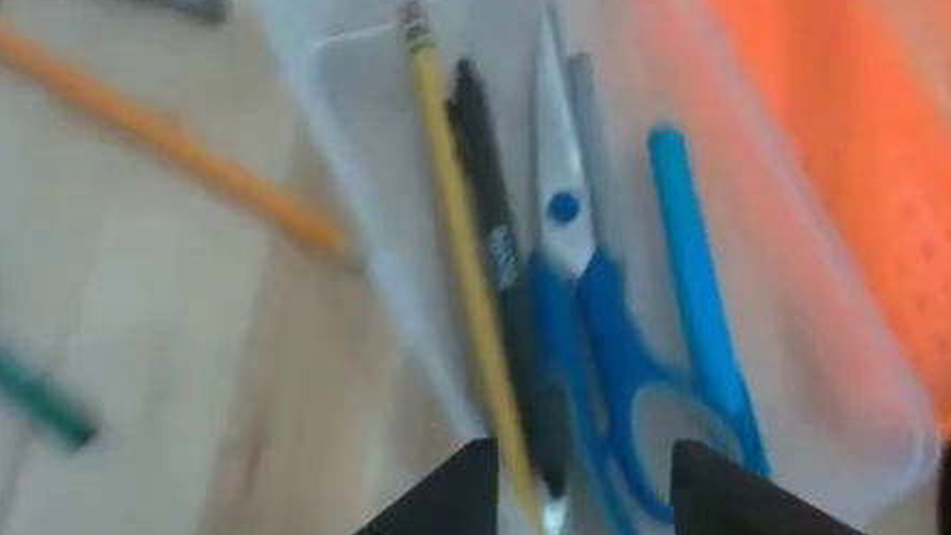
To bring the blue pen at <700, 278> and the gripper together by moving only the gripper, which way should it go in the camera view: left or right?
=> right
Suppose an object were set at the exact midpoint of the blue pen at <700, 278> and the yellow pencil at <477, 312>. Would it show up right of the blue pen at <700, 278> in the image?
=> no
